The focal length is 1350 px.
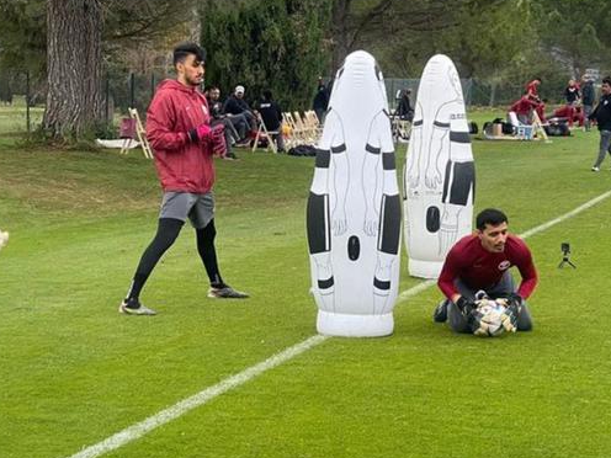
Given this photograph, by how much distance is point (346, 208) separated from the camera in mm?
10029

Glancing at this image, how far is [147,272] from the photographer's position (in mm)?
11127

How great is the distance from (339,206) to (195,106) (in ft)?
5.56

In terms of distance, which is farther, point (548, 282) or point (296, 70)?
point (296, 70)

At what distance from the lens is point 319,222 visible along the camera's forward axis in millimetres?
10112

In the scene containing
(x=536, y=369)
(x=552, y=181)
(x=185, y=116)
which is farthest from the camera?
(x=552, y=181)

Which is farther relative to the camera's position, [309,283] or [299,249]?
[299,249]

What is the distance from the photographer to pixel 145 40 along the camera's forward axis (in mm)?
39977

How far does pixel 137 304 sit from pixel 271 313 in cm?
113

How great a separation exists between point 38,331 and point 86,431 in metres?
3.32

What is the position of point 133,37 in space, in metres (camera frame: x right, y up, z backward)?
(-4.80, 5.35, -37.88)

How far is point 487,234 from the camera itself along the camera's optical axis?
9722 mm

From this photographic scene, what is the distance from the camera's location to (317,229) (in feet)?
33.2

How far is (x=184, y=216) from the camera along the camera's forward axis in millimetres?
10932

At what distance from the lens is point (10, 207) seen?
2133 cm

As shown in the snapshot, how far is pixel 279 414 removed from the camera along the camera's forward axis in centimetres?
783

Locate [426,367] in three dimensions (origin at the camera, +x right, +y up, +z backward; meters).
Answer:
(0.82, -0.93, -9.13)

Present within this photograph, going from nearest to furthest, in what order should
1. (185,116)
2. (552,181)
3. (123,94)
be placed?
(185,116), (552,181), (123,94)

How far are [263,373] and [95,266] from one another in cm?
614

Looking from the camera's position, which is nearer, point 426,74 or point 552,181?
point 426,74

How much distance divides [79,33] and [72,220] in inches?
360

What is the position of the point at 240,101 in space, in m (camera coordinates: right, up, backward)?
(-1.54, 3.03, -32.22)

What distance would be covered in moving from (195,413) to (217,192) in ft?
55.8
